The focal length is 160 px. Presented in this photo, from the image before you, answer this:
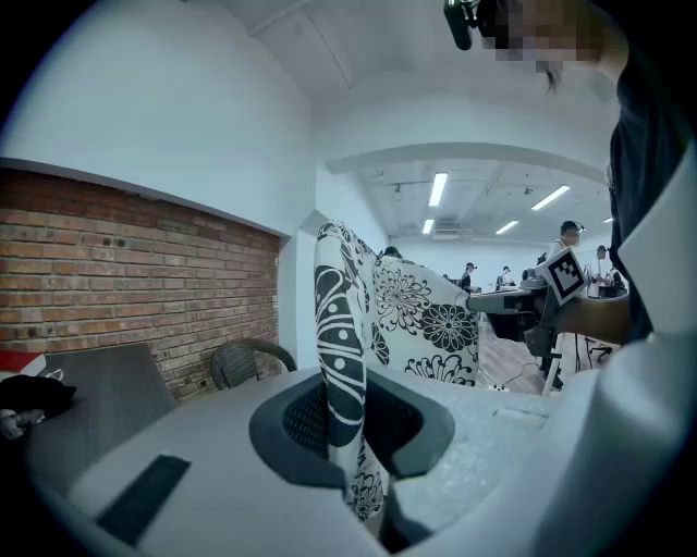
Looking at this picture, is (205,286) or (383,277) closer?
(383,277)

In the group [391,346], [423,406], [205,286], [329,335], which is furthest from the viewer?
[205,286]

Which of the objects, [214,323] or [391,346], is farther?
[214,323]

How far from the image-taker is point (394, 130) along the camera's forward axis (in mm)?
1118

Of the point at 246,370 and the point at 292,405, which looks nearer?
the point at 292,405

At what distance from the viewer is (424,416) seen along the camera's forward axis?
4.8 centimetres

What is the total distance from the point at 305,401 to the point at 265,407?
0.02 metres

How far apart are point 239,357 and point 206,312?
0.23 m

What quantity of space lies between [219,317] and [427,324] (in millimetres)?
774

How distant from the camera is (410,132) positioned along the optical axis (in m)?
1.08

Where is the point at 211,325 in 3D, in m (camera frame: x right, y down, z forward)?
(-0.567, 0.194, 0.557)

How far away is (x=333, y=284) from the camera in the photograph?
0.09m

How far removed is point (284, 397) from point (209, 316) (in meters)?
0.74

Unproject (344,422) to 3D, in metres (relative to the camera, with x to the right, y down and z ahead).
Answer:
(-0.002, 0.071, 0.066)

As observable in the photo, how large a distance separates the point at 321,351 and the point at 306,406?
28 mm

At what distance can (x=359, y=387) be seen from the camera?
74 millimetres

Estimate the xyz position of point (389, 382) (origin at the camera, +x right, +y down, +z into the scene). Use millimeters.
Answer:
(21, 52, 74)

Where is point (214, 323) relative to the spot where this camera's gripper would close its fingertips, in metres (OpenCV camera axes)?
(-0.572, 0.133, 0.458)

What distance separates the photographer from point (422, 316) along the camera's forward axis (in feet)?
0.82

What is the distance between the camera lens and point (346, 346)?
0.08m

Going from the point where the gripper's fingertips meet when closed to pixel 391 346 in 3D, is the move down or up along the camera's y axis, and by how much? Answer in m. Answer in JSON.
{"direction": "down", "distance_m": 0.044}

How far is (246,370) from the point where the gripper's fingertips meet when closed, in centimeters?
77.5

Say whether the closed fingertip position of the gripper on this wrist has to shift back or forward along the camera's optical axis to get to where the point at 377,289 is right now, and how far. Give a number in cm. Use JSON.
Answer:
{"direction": "forward", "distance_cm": 14.7}

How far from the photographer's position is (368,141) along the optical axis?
3.895ft

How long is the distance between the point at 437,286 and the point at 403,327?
0.10m

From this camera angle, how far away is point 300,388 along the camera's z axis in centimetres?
7.0

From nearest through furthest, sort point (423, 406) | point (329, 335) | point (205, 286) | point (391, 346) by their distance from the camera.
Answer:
point (423, 406) → point (329, 335) → point (391, 346) → point (205, 286)
